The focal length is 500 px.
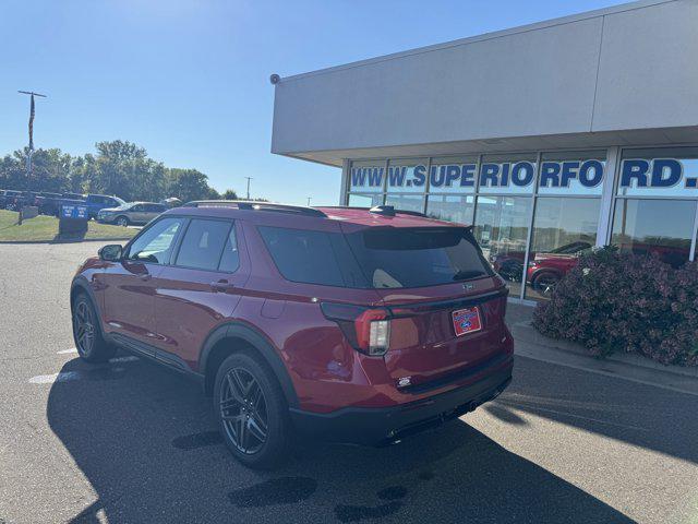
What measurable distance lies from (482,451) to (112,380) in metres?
3.50

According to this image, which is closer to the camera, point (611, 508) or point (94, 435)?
point (611, 508)

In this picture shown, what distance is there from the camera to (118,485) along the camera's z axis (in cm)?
306

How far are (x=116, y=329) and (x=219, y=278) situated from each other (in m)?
1.80

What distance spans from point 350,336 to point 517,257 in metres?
8.52

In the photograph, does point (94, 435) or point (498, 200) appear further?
point (498, 200)

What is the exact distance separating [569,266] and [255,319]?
8.17 meters

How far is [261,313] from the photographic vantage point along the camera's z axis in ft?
10.5

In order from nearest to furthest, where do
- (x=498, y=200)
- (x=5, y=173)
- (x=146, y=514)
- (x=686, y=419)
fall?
(x=146, y=514), (x=686, y=419), (x=498, y=200), (x=5, y=173)

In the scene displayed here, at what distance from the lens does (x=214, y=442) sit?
3.69m

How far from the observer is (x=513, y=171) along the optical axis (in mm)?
10555

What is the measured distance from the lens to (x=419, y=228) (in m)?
3.37

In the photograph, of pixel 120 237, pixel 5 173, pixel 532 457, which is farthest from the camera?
pixel 5 173

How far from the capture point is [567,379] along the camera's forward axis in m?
5.50

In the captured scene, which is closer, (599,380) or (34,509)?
(34,509)

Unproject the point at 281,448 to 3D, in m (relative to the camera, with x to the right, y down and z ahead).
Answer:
(-0.42, 1.16, 3.13)

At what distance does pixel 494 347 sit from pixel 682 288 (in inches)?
139

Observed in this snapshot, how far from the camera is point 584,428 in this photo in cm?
419

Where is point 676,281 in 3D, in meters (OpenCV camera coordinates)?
(3.77, 0.22, 5.75)

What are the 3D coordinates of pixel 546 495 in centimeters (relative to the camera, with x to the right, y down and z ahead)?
(125, 147, 315)

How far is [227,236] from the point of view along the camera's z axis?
3748 mm

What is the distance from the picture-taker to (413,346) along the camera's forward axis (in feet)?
9.50

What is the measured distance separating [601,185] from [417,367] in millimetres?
8082
